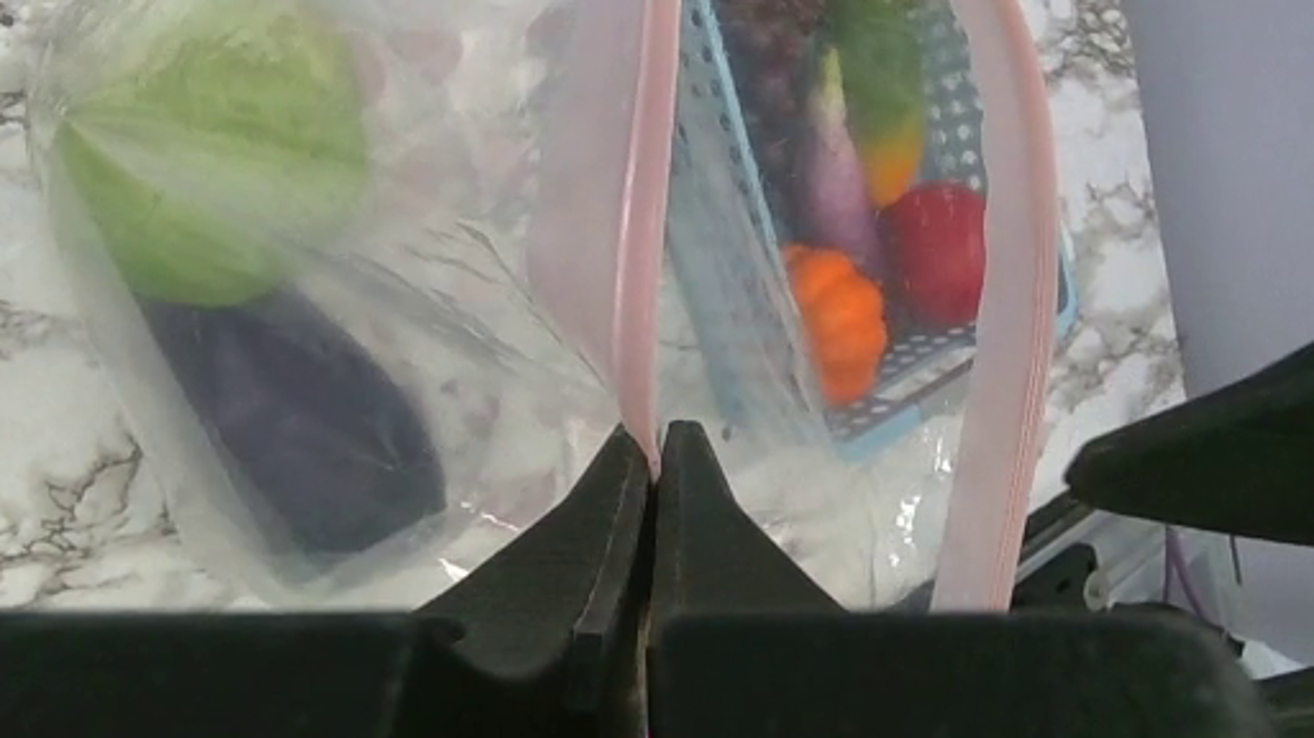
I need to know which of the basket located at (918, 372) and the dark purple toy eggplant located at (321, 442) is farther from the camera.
The basket.
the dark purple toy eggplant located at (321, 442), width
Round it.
6 cm.
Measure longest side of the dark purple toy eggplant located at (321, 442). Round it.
10 cm.
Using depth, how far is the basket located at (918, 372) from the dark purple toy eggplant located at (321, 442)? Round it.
29 cm.
